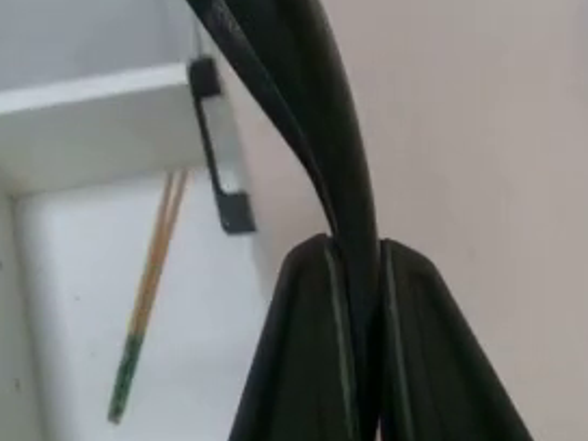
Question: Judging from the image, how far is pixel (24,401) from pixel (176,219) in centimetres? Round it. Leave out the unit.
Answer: 21

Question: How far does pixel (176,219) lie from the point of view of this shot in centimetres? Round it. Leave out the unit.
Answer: 68

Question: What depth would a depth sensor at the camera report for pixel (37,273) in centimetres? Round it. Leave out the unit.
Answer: 65

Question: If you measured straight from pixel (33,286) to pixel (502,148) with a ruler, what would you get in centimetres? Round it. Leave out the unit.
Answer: 50

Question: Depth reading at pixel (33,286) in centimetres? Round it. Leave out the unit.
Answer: 65

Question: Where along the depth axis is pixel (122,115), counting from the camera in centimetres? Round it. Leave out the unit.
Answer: 59

